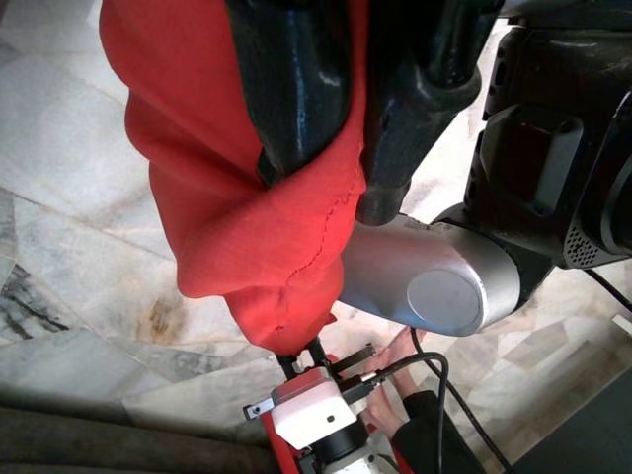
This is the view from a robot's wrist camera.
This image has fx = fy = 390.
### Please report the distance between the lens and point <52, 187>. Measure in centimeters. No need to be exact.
79cm

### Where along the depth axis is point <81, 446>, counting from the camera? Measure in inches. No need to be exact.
37in

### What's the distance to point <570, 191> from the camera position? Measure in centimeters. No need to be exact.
19cm

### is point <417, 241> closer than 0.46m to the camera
Yes

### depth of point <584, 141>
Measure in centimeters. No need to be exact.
18cm

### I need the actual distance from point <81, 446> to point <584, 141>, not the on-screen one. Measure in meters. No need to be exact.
1.16m

